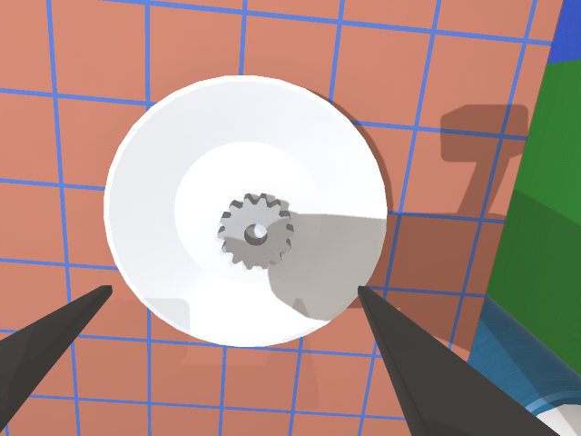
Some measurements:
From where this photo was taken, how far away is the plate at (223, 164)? 9.3 inches
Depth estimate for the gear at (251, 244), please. 9.3 inches
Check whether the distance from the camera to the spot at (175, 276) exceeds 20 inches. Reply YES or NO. NO
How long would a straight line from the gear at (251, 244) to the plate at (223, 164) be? 2.1 inches
